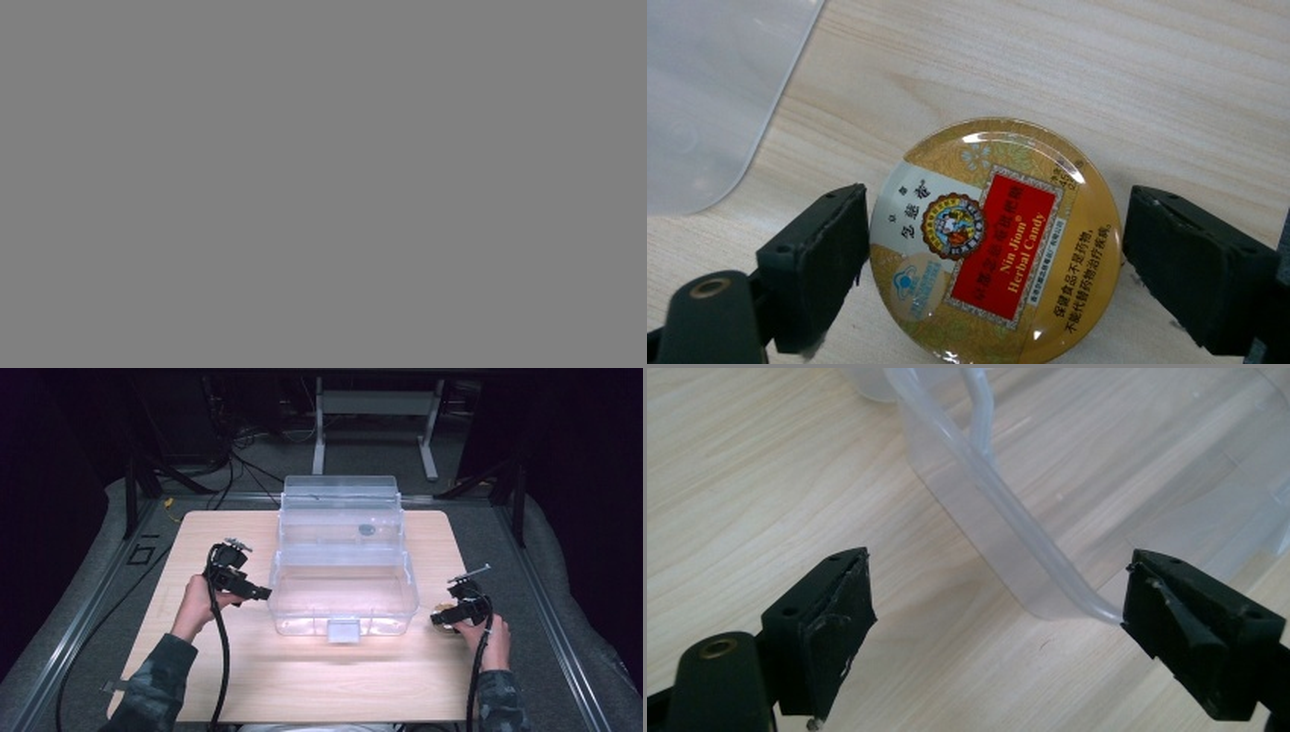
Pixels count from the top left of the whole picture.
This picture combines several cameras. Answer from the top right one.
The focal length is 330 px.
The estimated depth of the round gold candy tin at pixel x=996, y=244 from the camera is 9.1 cm.
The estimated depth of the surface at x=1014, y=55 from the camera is 12.1 cm.
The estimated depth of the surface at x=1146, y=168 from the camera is 11.5 cm.
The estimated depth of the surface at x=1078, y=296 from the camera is 8.9 cm.
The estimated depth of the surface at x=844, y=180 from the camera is 11.9 cm.
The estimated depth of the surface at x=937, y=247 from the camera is 9.1 cm.
